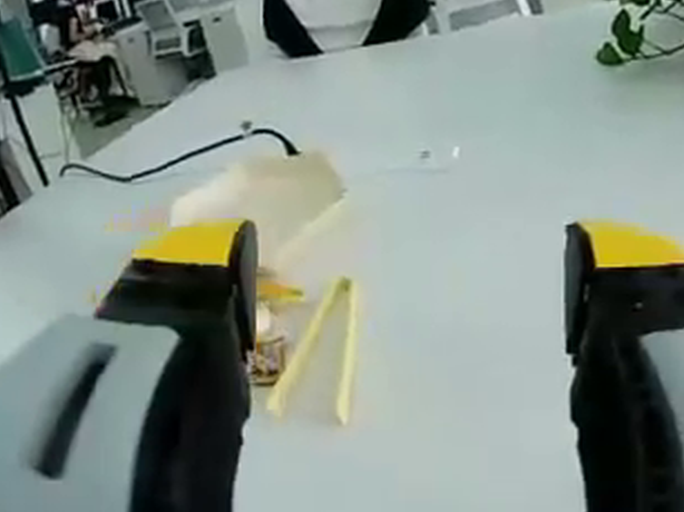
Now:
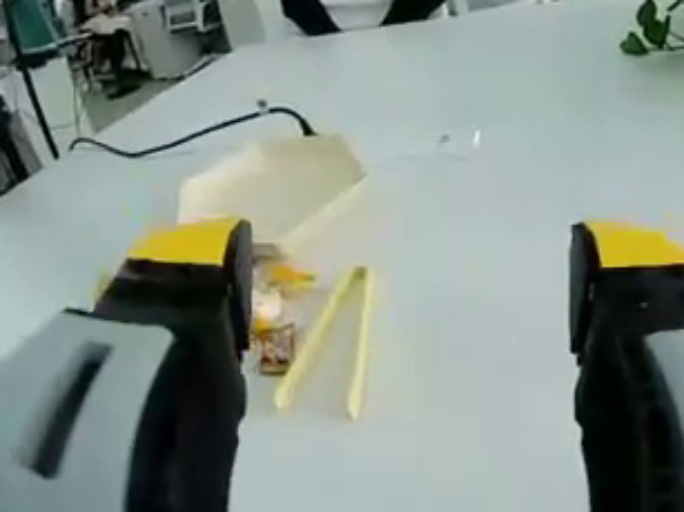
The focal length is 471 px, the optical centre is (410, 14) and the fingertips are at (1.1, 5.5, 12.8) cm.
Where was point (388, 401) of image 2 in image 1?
[372, 410]
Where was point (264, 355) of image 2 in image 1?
[255, 366]
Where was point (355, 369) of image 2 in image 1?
[342, 377]
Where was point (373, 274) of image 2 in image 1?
[357, 286]
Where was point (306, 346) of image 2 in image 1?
[295, 357]
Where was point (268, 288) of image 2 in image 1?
[258, 302]
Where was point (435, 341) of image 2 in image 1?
[419, 348]
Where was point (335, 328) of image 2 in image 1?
[322, 339]
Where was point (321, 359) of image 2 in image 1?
[310, 369]
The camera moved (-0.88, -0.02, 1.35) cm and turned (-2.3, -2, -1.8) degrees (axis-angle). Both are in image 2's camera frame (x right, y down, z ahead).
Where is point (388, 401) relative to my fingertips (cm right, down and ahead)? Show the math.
In image 1: (372, 410)
Lens distortion: too large to triangulate
Estimated depth ≈ 20.7 cm
Right of the camera ≈ -1.3 cm
Down from the camera ≈ 22.9 cm
Offset = (right, down, depth) − fingertips = (-1.3, 22.9, 20.7) − (1.1, 5.5, 12.8) = (-2.4, 17.4, 7.9) cm
Between the fingers? no
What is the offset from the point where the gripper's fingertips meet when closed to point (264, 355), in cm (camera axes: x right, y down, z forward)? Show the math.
In image 1: (255, 366)
Lens distortion: too large to triangulate
Estimated depth ≈ 24.9 cm
Right of the camera ≈ -10.1 cm
Down from the camera ≈ 23.5 cm
Offset = (right, down, depth) − fingertips = (-10.1, 23.5, 24.9) − (1.1, 5.5, 12.8) = (-11.2, 18.0, 12.1) cm
Between the fingers? no
